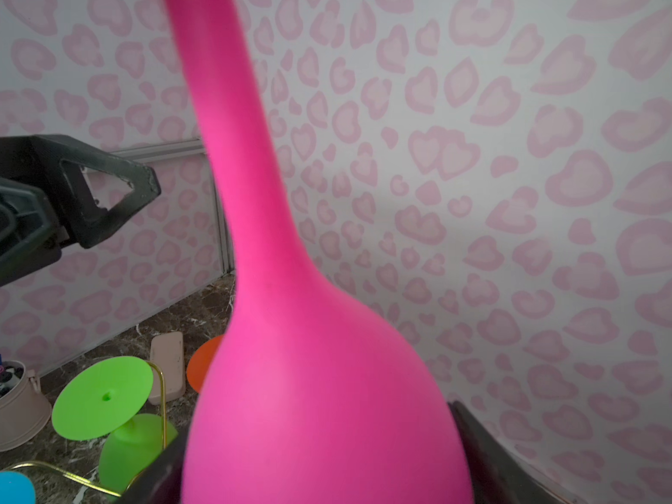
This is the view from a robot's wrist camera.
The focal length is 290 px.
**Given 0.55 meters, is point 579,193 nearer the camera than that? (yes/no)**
Yes.

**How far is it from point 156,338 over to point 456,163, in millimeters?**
Around 745 millimeters, point to point.

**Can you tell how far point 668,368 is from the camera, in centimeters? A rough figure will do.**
Somewhere near 42 centimeters.

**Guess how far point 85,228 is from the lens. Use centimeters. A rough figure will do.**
It's roughly 18 centimeters from the lens.

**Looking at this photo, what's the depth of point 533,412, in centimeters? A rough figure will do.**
56 centimeters from the camera.

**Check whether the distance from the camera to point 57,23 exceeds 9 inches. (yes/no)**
Yes.

